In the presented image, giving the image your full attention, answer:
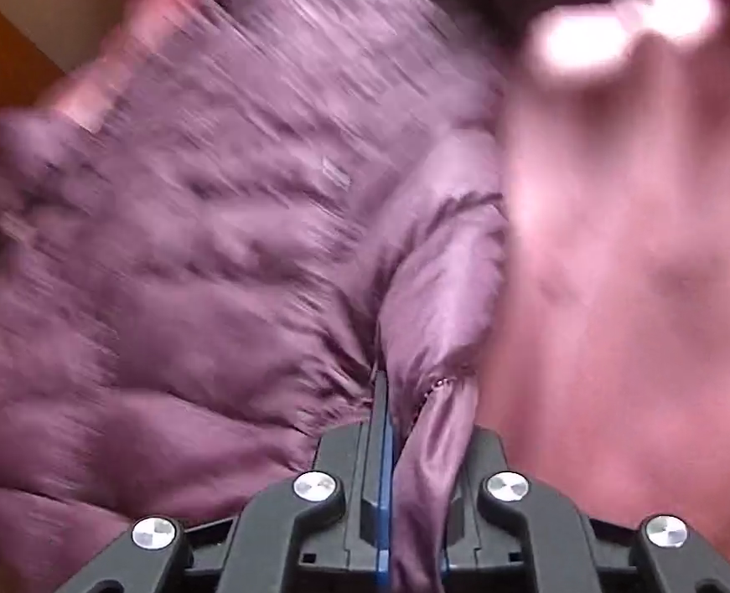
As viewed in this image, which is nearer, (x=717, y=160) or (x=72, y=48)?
(x=717, y=160)

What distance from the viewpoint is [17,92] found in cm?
134.4

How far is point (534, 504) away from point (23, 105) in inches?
73.12

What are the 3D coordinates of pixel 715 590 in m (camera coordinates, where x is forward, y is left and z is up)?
(0.051, -0.047, -0.042)

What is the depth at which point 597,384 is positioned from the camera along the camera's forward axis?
14.5 cm

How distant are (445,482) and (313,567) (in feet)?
0.091

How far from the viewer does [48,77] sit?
1.460 metres

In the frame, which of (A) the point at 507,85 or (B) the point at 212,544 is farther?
(A) the point at 507,85

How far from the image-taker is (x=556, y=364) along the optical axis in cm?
15.2

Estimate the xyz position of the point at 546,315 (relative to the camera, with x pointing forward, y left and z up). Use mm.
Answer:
(162, -58, -7)

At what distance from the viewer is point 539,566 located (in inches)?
2.45

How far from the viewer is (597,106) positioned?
0.213 metres

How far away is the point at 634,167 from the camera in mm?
183

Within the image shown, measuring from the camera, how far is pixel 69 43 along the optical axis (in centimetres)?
142.4

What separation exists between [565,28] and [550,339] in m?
0.200

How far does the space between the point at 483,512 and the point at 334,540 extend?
0.081 ft

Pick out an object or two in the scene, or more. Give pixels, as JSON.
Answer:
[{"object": "purple puffer jacket", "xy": [201, 237]}]

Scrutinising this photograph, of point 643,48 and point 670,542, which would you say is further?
point 643,48
